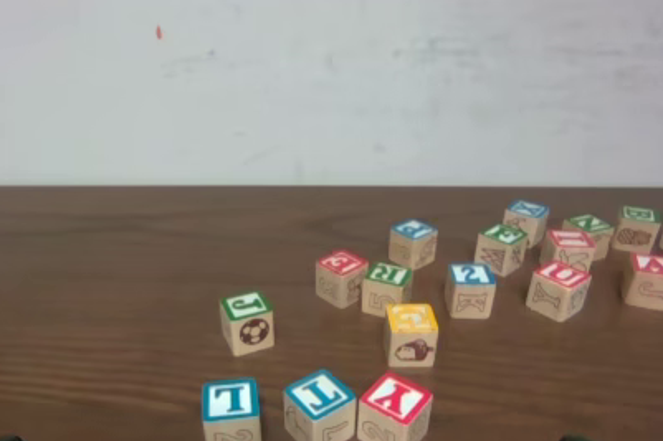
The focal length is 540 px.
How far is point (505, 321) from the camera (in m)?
0.393
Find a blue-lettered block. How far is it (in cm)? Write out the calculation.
Pixel: (230, 395)
Opposite edges: (204, 421), (258, 415)
Span in the image = √((258 - 204)² + (421 - 415)²) = 54 px
Real span ≈ 2.9 cm
Depth = focal length · real span / span in the image = 540 · 2.9 / 54 = 29.0 cm
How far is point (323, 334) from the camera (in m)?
0.387
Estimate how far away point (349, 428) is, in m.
0.301
